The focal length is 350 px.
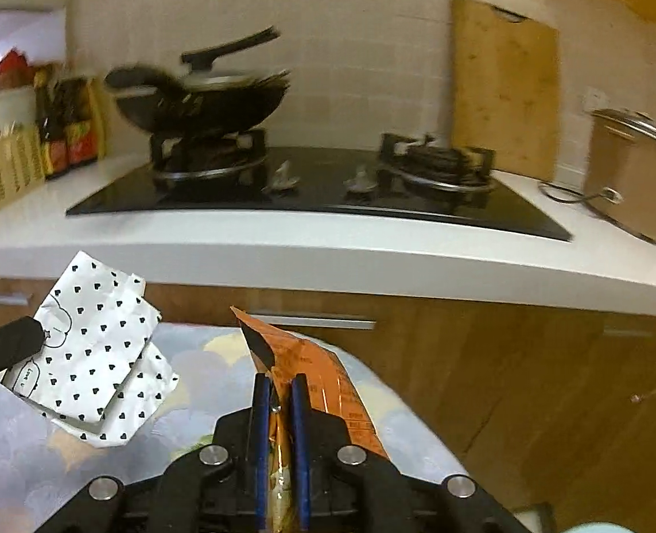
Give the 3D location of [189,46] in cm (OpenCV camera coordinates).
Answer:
(-32.4, -57.0, 71.7)

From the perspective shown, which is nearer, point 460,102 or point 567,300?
point 567,300

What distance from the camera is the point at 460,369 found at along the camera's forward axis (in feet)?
1.423

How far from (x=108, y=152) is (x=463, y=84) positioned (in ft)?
3.096

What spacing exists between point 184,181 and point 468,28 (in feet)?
2.457

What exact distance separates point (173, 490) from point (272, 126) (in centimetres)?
87.5

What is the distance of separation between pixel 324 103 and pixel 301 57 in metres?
0.133

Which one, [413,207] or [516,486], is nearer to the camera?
[413,207]

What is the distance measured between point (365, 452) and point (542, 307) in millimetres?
401

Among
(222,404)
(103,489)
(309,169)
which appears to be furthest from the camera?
(309,169)

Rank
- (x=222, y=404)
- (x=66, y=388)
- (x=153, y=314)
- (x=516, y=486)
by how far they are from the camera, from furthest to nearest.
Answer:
1. (x=516, y=486)
2. (x=222, y=404)
3. (x=153, y=314)
4. (x=66, y=388)

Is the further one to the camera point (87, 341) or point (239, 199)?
point (239, 199)

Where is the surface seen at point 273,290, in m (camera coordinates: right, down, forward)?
(-0.058, 0.025, 0.372)

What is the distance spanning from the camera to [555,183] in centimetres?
80.6

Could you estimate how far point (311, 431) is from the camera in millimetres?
85

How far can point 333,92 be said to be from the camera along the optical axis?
79.2cm

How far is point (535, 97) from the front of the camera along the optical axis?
723 mm

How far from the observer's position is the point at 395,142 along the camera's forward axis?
59.8 cm

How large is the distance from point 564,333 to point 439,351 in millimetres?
193

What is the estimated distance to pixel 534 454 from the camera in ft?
1.833

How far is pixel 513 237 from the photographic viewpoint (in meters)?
0.403

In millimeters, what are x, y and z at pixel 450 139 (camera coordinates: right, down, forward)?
(305, -314, 795)

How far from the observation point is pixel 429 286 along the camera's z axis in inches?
14.05
